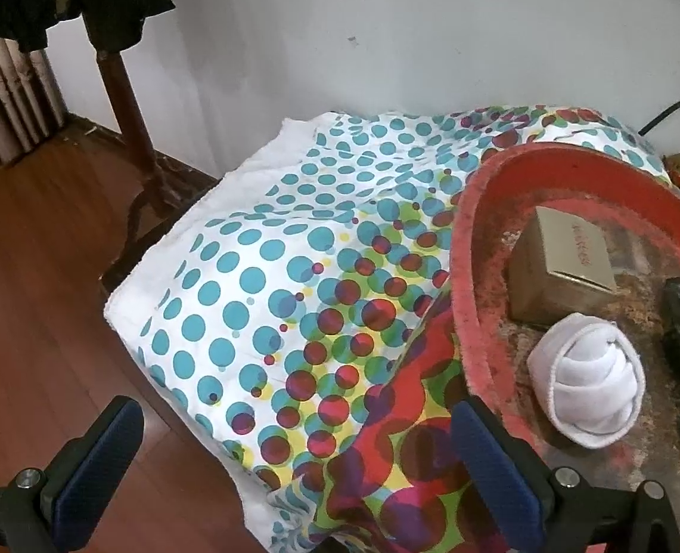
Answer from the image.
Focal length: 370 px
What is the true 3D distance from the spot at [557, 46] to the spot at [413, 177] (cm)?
27.1 cm

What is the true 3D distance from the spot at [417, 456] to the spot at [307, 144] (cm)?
49.5 cm

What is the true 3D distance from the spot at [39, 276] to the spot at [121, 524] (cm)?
90.2 cm

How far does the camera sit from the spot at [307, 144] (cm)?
53.9 cm

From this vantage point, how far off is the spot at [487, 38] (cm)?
38.5 cm

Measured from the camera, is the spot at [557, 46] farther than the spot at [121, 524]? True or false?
false

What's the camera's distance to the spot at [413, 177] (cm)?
39.1 cm

